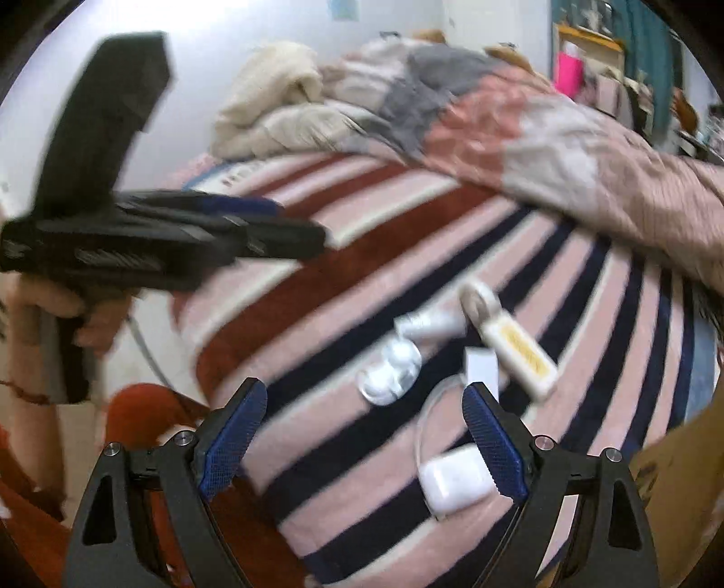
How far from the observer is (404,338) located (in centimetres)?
24.1

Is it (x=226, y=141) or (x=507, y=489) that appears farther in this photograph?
(x=226, y=141)

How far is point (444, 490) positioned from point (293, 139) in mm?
686

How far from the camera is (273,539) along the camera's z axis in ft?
0.492

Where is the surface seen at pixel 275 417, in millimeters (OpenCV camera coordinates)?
(-71, 91, 212)

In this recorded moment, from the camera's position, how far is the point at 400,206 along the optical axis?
386 millimetres

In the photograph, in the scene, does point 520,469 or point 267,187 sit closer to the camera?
point 520,469

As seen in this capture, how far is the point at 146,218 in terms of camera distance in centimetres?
9.0

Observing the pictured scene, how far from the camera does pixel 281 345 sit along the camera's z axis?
0.838 ft

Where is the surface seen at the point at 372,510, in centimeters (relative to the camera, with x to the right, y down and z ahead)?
(0.8, 14.5, 16.2)

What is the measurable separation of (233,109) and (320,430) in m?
0.732

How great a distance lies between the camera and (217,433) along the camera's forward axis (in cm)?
7.2

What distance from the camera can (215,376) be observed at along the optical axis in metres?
0.249

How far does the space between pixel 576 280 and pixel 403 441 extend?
28.1 centimetres

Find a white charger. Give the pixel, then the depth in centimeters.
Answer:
[455,484], 15.2 centimeters

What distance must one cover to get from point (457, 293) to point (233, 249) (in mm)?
230

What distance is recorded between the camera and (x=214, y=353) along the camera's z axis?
0.265 metres
